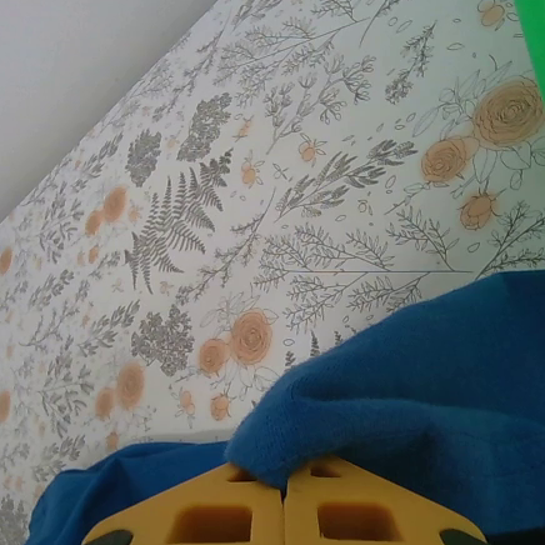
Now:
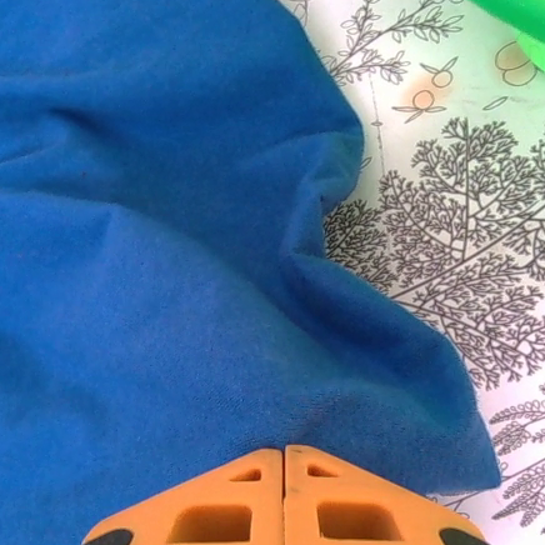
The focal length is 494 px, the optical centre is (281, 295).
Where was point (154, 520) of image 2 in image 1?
on the gripper
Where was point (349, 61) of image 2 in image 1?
out of view
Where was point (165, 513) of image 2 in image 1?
on the gripper
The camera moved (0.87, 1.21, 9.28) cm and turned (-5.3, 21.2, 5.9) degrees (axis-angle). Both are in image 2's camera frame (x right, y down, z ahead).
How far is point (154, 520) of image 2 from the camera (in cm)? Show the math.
Same point in image 1: it moves with the camera, so can't triangulate
Depth by eye ~ 6.7 cm
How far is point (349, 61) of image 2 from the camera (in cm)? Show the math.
Same point in image 1: out of view, so can't triangulate
Depth by eye ~ 17.7 cm
